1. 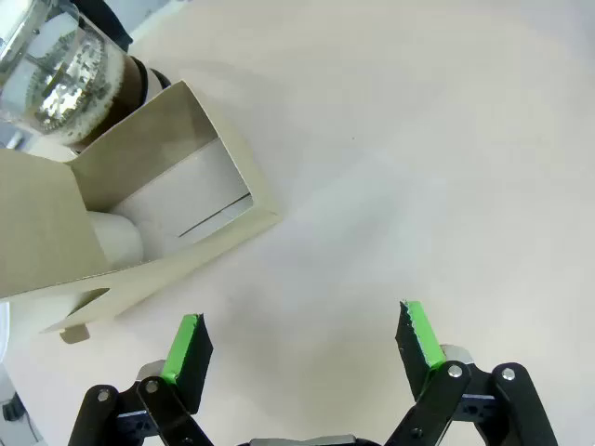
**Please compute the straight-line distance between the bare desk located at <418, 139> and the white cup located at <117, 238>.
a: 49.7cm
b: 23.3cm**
b

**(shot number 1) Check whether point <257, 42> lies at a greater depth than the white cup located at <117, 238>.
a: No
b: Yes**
b

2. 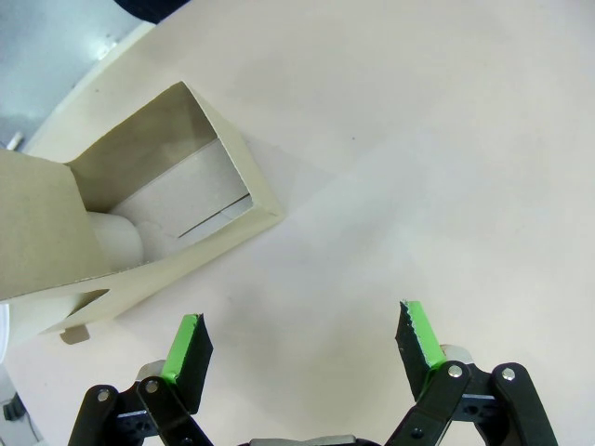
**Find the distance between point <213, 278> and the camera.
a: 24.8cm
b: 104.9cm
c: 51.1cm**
a

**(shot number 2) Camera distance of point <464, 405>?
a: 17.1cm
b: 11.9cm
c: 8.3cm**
c

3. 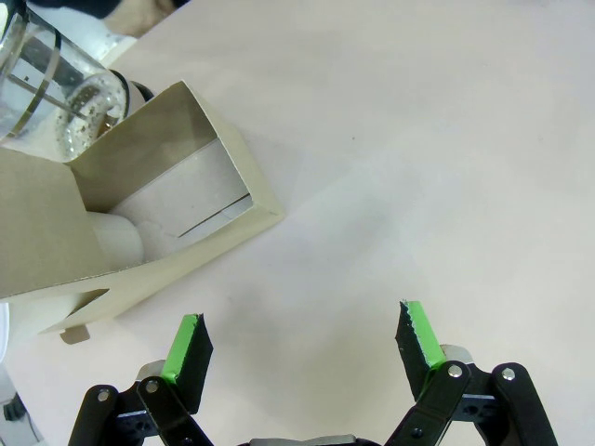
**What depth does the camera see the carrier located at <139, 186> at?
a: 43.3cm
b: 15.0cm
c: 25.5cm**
c

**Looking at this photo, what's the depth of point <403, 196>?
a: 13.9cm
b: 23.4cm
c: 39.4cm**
b

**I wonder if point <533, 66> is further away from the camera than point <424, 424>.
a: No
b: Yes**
b

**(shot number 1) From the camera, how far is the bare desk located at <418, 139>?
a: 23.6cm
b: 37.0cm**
a

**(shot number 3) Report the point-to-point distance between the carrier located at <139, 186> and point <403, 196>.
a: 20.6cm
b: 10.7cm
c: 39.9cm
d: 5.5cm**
a

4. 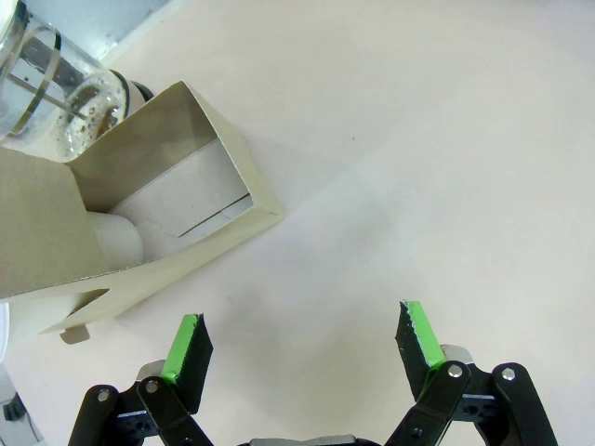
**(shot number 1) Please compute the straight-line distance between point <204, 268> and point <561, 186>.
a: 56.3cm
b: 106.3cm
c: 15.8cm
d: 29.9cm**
d

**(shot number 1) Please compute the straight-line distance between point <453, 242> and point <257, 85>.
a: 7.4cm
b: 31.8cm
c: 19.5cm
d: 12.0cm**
c

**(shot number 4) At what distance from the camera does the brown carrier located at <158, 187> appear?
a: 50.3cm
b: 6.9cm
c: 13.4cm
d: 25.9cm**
d

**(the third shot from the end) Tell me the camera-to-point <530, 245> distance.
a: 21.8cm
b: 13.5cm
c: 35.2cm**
a

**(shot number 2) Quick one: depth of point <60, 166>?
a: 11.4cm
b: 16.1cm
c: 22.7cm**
b

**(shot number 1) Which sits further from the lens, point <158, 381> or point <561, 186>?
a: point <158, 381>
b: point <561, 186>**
b

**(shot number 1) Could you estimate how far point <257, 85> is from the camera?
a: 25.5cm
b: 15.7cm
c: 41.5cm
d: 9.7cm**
a

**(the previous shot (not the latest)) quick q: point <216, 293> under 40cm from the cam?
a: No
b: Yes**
b

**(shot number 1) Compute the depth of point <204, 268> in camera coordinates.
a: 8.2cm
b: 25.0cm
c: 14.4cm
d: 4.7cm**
b

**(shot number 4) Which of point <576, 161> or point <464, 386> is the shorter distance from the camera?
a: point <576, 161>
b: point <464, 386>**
b

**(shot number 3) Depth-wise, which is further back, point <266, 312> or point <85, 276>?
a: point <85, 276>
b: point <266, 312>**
b

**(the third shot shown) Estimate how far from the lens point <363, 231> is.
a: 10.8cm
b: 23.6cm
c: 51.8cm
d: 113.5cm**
b

